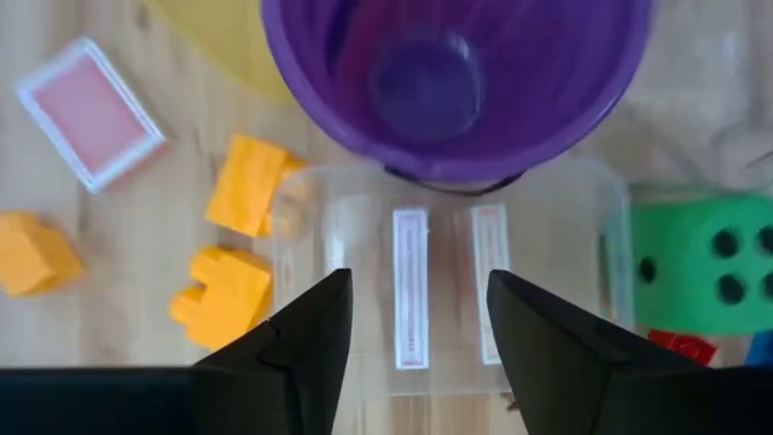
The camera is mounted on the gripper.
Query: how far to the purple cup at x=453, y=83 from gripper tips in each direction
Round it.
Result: right 4 cm, up 5 cm, forward 21 cm
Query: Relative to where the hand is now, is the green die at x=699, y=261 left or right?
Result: right
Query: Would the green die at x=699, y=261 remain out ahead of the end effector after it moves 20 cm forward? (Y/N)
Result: N
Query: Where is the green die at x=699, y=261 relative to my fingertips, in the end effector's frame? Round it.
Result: right 17 cm, down 4 cm, forward 10 cm
